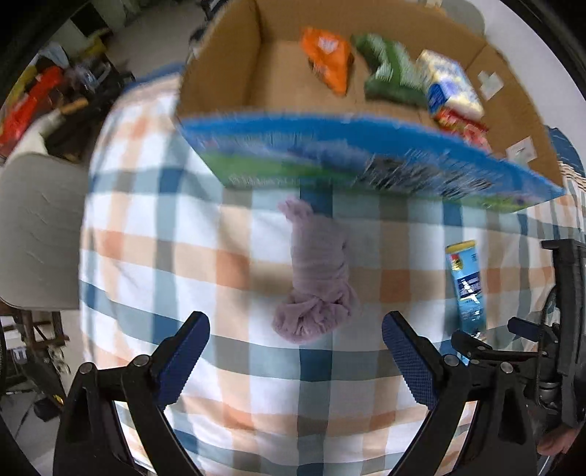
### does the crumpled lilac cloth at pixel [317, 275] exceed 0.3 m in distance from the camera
no

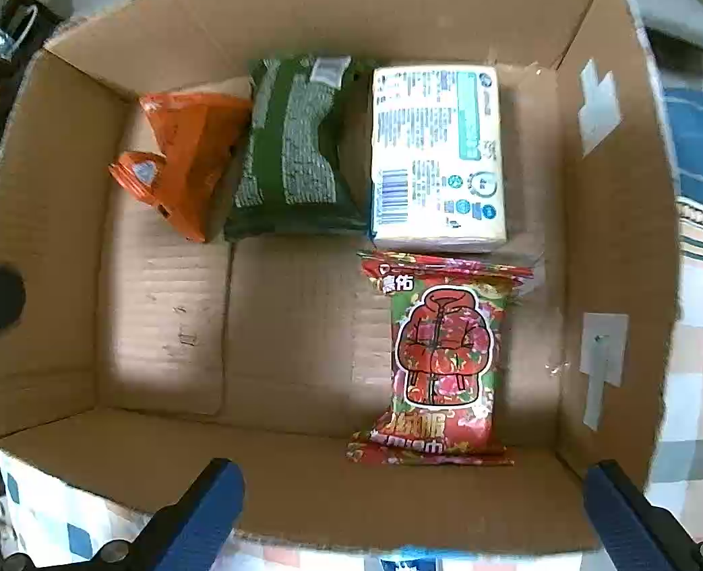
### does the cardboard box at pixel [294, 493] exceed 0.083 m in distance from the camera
yes

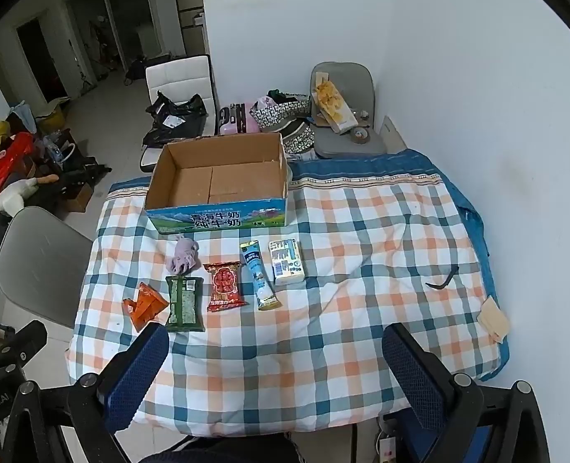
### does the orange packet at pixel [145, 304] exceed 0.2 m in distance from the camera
yes

